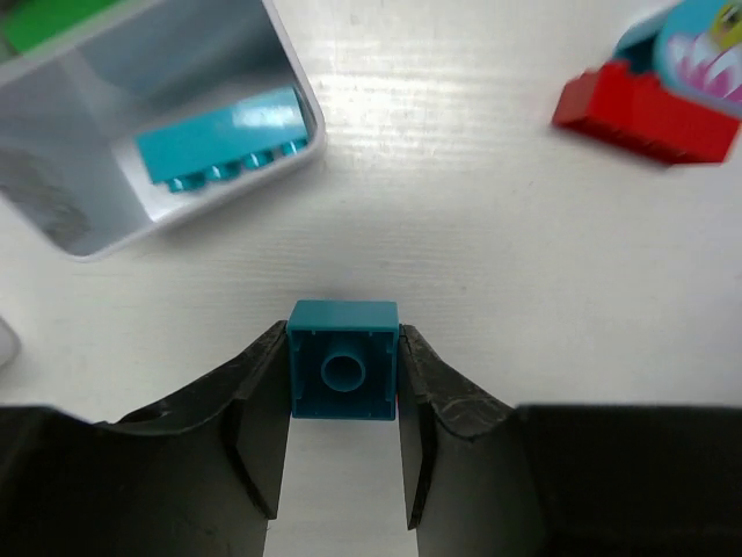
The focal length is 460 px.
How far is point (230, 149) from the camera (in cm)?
16.9
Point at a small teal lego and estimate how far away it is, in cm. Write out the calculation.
Pixel: (341, 341)
Endpoints: (340, 417), (343, 300)
Size in the image = √((343 − 340)² + (417 − 300)²) = 117 px
Actual size ≈ 3.6 cm
Depth = focal length × actual size ÷ size in the image = 460 × 3.6 ÷ 117 = 14.2 cm
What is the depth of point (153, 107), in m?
0.181
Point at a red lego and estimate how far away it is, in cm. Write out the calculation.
Pixel: (624, 109)
Endpoints: (566, 86), (732, 143)
Size in the image = √((732 − 566)² + (143 − 86)²) = 176 px
Actual size ≈ 6.8 cm
Depth = focal length × actual size ÷ size in the image = 460 × 6.8 ÷ 176 = 17.8 cm
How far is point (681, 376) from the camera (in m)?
0.240
